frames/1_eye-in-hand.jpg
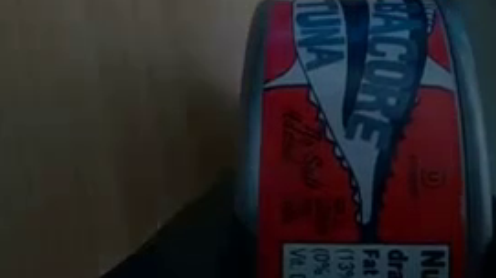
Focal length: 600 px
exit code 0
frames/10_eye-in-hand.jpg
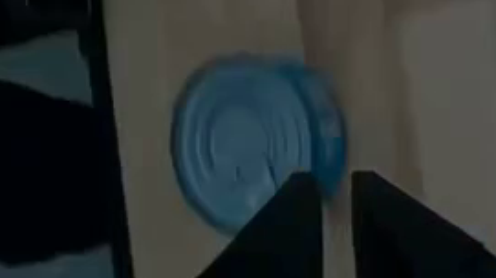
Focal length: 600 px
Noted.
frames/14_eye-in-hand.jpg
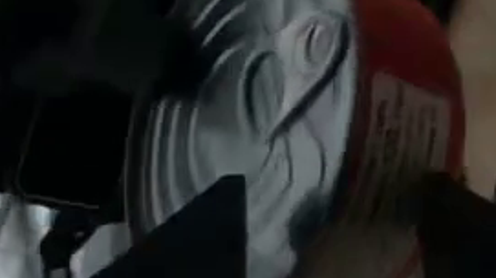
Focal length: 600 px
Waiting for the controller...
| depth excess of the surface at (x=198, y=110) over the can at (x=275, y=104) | 2.5 centimetres |
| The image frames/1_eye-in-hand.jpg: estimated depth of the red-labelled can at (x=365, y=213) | 7.5 centimetres |
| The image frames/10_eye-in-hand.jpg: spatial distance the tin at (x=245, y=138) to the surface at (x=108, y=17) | 15.9 centimetres |
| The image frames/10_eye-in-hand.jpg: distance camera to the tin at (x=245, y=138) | 27.7 centimetres |
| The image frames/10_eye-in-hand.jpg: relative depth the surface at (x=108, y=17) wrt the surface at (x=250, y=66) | 10.9 centimetres |
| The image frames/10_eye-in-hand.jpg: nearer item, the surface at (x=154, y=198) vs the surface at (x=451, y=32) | the surface at (x=451, y=32) |
